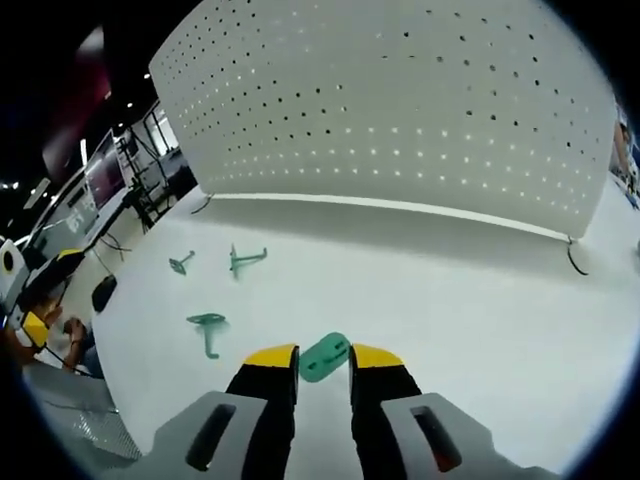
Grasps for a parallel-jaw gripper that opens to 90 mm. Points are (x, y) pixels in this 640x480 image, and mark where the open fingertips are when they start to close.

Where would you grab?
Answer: [[224, 271], [249, 255]]

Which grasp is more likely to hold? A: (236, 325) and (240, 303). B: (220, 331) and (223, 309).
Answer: B

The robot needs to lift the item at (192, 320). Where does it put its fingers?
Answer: [[208, 332], [211, 311]]

